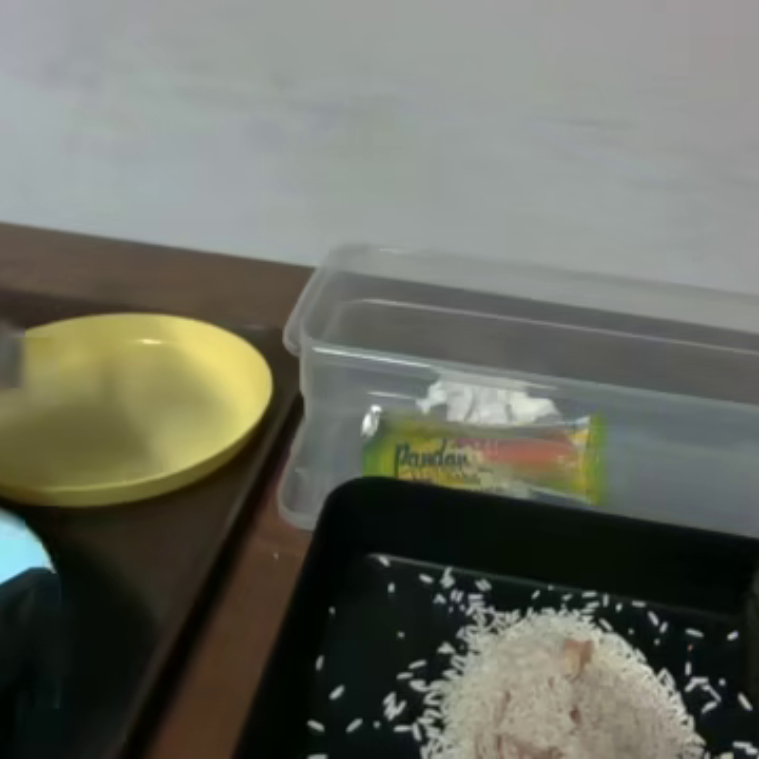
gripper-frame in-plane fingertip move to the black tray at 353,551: Left 1.8cm; down 13.4cm.
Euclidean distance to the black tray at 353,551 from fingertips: 22.7cm.
